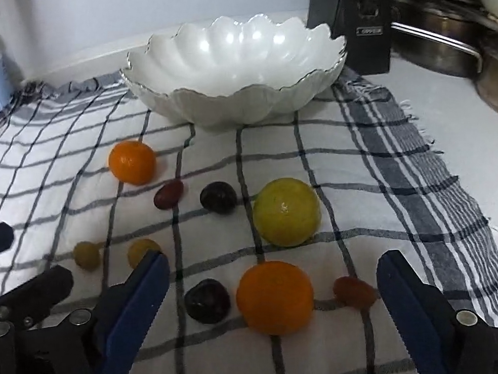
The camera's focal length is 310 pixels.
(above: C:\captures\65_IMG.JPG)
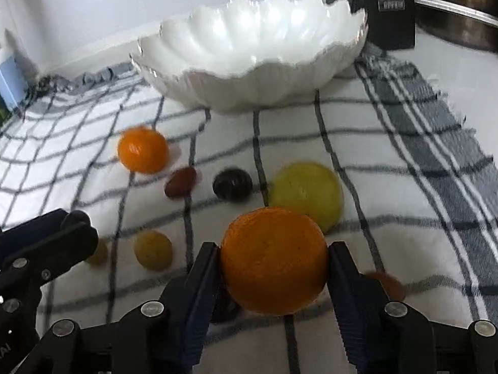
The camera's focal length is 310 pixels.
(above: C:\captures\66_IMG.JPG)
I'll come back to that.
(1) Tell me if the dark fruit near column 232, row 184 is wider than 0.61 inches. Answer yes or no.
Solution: Yes.
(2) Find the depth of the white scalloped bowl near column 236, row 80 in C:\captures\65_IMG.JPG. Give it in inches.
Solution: 16.9
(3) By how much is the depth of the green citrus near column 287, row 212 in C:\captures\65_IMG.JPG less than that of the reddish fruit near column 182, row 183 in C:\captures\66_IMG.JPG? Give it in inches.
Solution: 1.4
